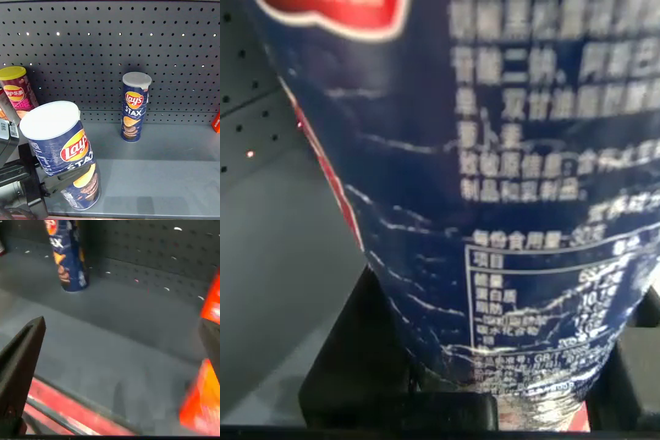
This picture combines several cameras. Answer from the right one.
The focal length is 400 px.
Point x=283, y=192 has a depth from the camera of 14 inches.
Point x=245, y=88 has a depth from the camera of 12 inches.
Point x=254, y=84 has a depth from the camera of 12 inches.
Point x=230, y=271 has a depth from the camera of 13 inches.
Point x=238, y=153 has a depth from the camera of 13 inches.
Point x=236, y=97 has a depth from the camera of 12 inches.
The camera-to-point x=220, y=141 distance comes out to 12 inches.
